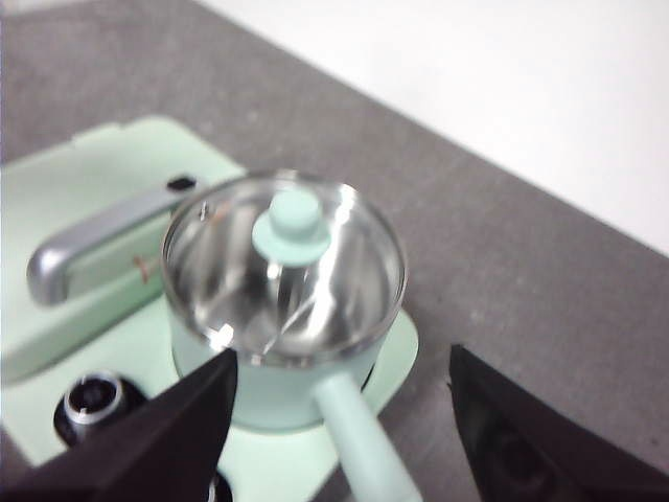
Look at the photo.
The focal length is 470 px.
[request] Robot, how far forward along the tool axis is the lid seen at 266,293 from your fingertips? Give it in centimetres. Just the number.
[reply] 20.8
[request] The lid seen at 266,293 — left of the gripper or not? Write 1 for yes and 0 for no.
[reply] 1
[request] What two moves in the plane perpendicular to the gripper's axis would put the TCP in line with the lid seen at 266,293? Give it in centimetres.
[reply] left: 5.7; down: 8.4
